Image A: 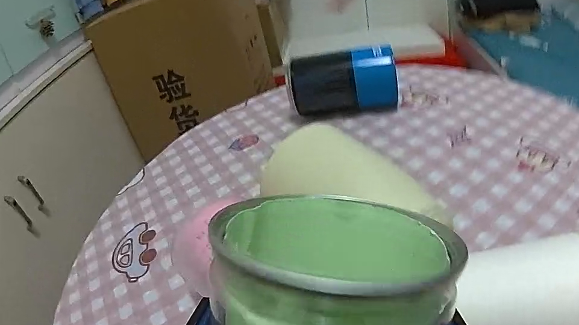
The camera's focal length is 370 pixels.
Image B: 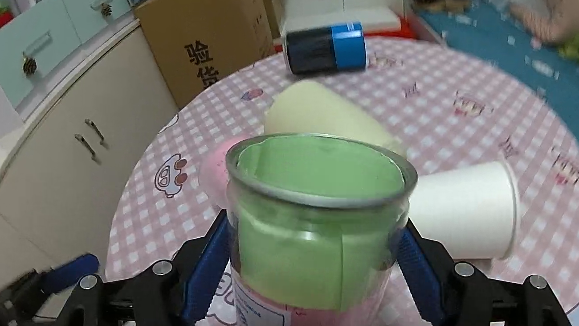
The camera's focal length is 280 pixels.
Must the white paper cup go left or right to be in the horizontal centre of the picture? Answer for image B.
left
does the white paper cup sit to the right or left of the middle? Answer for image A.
right
